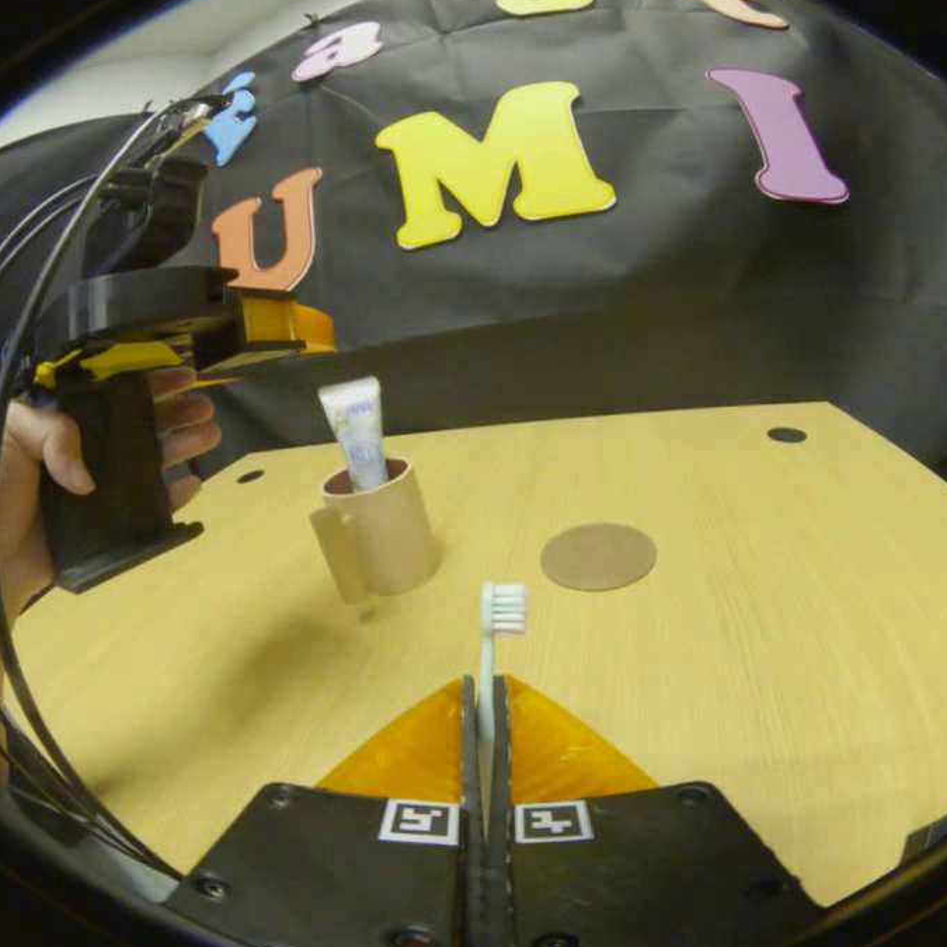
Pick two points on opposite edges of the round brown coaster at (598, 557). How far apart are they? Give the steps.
Real span ≈ 9.2 cm
Edges: (540, 556), (655, 556)
Span in the image = 655 − 540 = 115 px
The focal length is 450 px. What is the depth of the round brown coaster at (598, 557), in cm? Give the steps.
Depth = focal length × real span / span in the image = 450 × 9.2 / 115 = 36.0 cm
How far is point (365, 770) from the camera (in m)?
0.084
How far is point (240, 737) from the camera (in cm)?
21.3
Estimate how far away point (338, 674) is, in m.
0.266
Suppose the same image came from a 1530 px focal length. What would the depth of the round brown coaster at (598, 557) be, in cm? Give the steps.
Depth = focal length × real span / span in the image = 1530 × 9.2 / 115 = 122.4 cm
